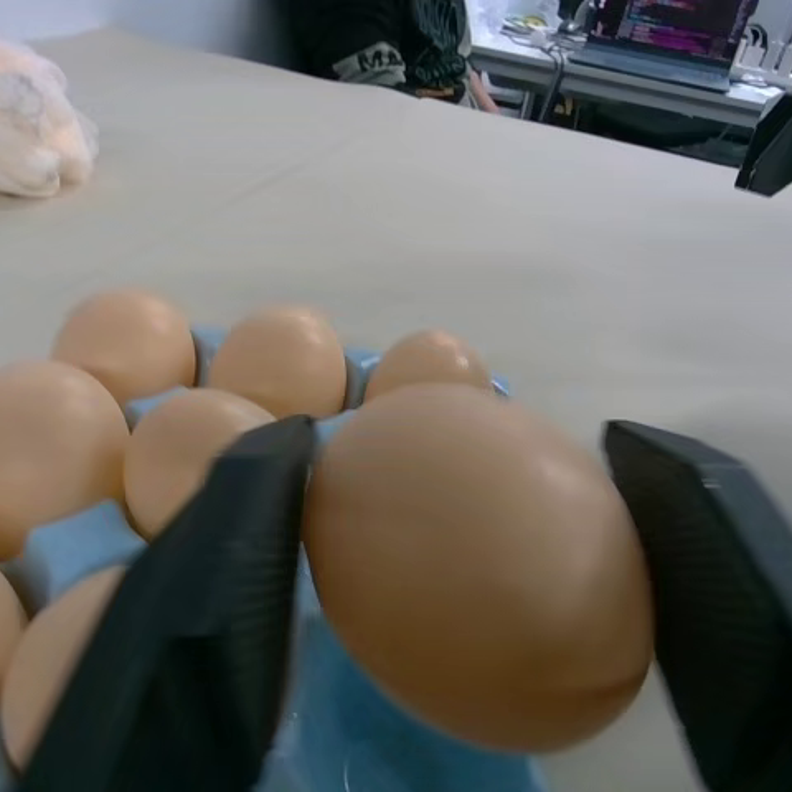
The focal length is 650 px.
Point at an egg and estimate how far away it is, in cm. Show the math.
Pixel: (472, 545)
Edges: (341, 427), (622, 708)
Apparent span = √((622 - 341)² + (708 - 427)²) = 397 px
Physical span ≈ 5.0 cm
Depth = focal length · physical span / apparent span = 650 · 5.0 / 397 = 8.2 cm
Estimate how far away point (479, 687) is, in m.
0.073
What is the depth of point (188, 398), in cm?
15.3
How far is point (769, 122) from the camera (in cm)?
21.5
